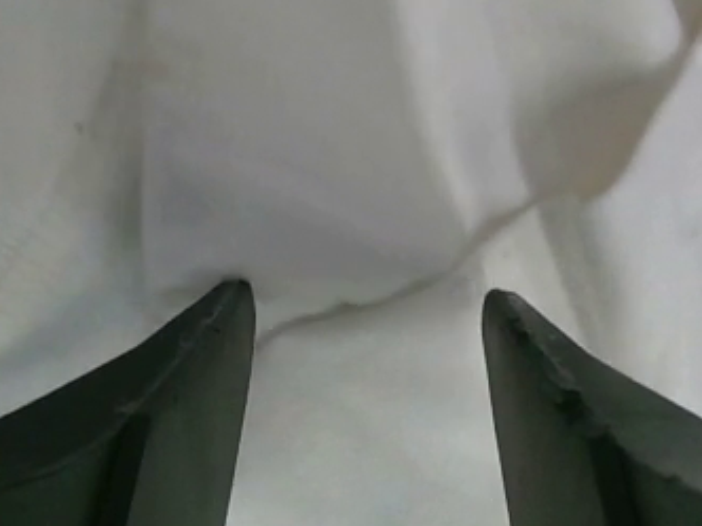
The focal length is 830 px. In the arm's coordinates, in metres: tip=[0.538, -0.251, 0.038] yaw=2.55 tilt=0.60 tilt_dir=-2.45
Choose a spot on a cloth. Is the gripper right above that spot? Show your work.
Cloth: pixel (385, 15)
Where the gripper would land: (356, 284)
Error right in the image ~ 0.006 m
Error up in the image ~ 0.051 m
Image right, in the arm's axes = (cos(yaw), sin(yaw)) = (cos(2.55), sin(2.55)) = (-0.830, 0.558)
Image up, in the arm's axes = (-sin(yaw), cos(yaw)) = (-0.558, -0.830)
Move = error right * image right + error up * image up = 0.006 * (-0.830, 0.558) + 0.051 * (-0.558, -0.830) = (-0.033, -0.039) m
Goal = tip + move = (0.538, -0.251) + (-0.033, -0.039) = (0.505, -0.290) m
Distance to move = sqrt((-0.033)**2 + (-0.039)**2) = 0.051 m
Lined up (within 0.02 m)? 0.051 >= 0.02, so no
